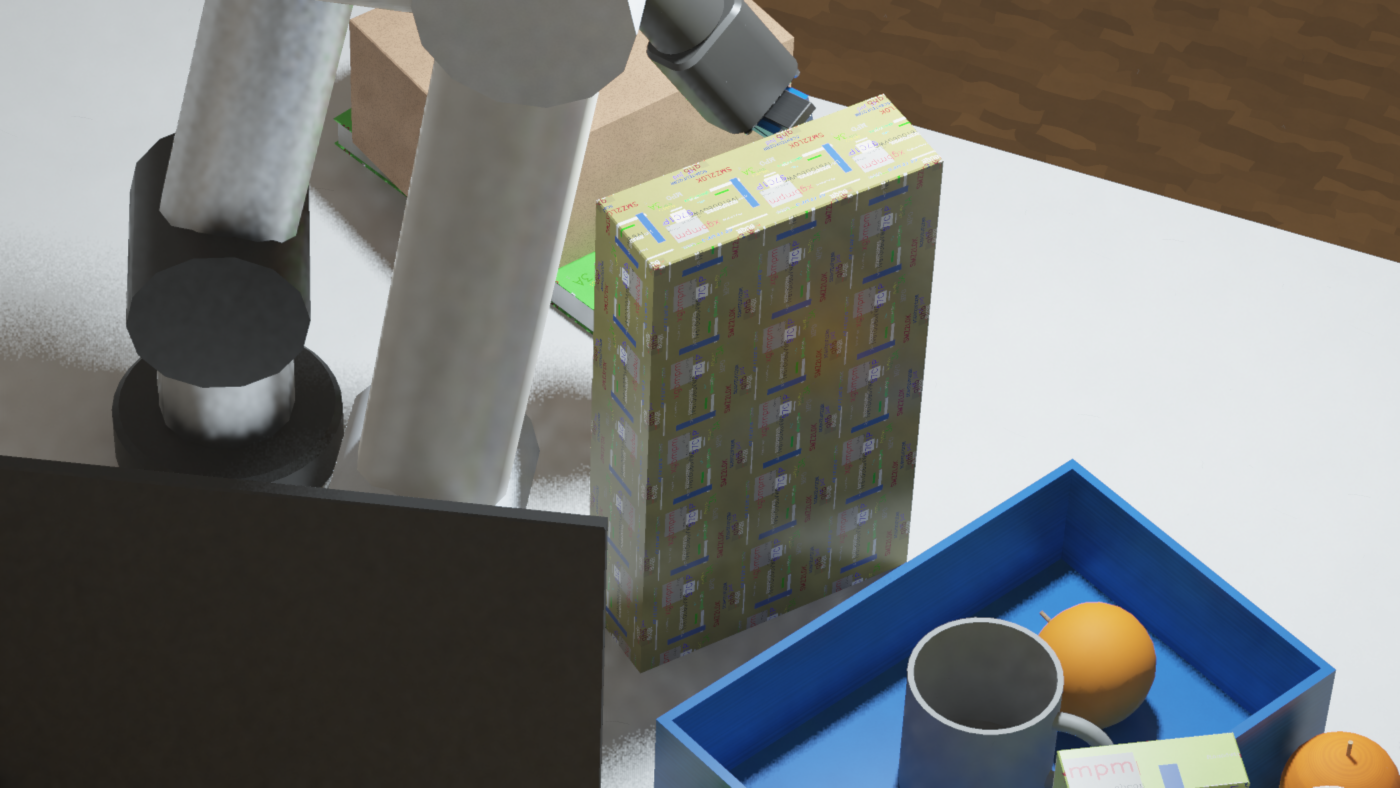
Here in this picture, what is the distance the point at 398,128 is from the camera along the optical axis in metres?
2.759

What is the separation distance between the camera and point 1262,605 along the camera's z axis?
2606mm

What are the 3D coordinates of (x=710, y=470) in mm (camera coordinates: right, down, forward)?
(6, 40, 2471)

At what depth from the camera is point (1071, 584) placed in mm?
2609

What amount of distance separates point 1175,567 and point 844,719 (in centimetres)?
19.7

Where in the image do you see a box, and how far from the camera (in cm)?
[760,376], 244.2 cm

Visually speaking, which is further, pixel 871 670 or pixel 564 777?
pixel 871 670

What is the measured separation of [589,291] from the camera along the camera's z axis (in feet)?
8.980

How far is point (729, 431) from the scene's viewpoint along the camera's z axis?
245.8cm

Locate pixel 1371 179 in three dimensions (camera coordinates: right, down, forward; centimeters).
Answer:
(54.5, -17.4, 381.4)

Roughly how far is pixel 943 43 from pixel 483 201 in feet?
5.772

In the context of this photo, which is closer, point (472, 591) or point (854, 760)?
point (472, 591)

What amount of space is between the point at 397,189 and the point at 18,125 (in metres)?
0.238

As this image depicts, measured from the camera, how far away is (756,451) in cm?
248.1

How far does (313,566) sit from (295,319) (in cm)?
52.9

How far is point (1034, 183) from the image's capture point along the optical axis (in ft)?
9.340

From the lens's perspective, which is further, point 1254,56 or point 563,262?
point 1254,56

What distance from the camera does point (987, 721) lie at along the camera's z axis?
2530mm
